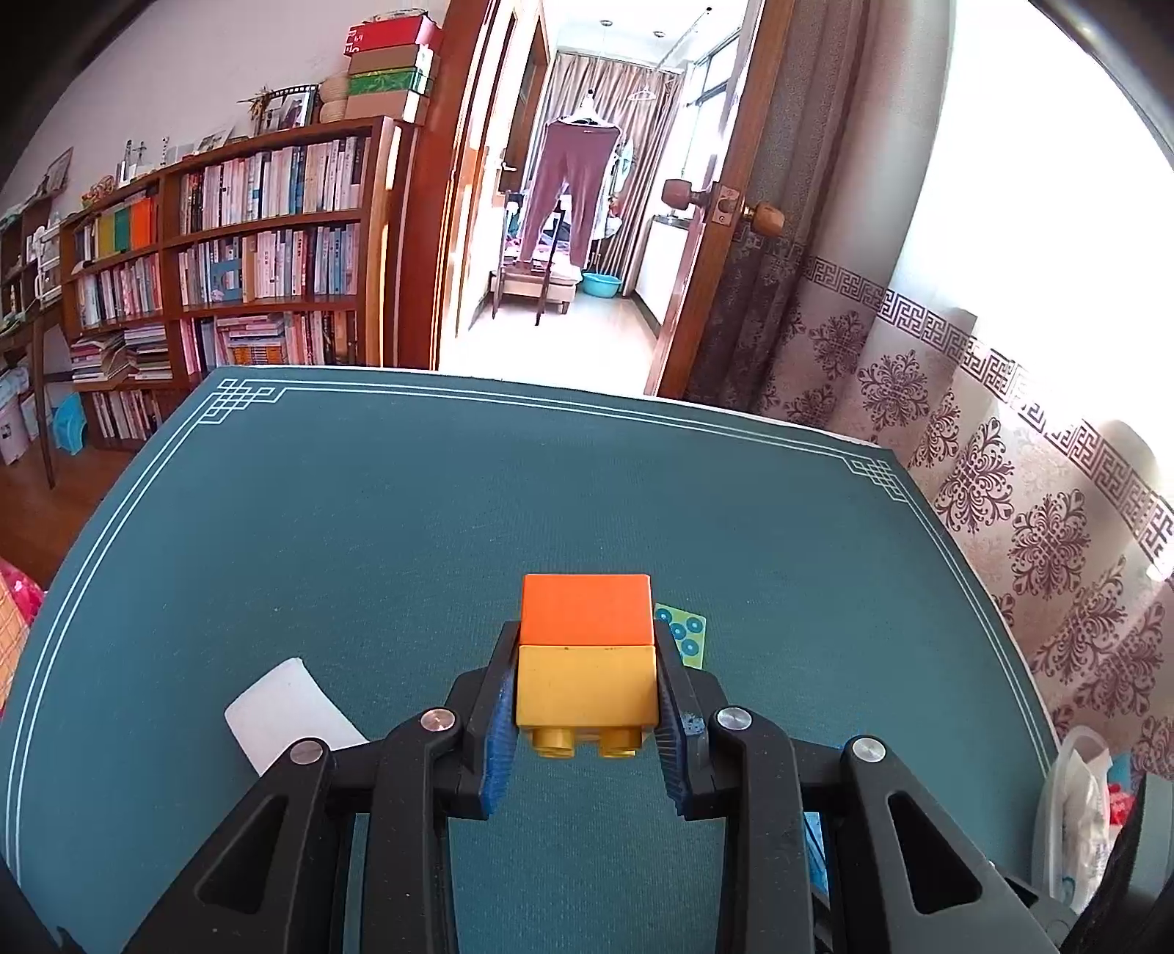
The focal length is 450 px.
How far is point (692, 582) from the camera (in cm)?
26.5
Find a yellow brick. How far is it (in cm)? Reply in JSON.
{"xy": [569, 687], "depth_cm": 9.5}
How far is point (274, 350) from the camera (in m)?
1.07
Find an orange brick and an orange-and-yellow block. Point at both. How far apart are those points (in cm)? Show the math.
Orange brick: at (564, 607), depth ≈ 10.7 cm
Orange-and-yellow block: at (585, 643), depth ≈ 10.1 cm
Offset across the image ≈ 0.9 cm
Depth offset = 10.7 - 10.1 = 0.6 cm
Straight-line distance = sqrt(offset across the image^2 + depth offset^2) = sqrt(0.9^2 + 0.6^2) = 1.1 cm
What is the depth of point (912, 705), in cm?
22.1
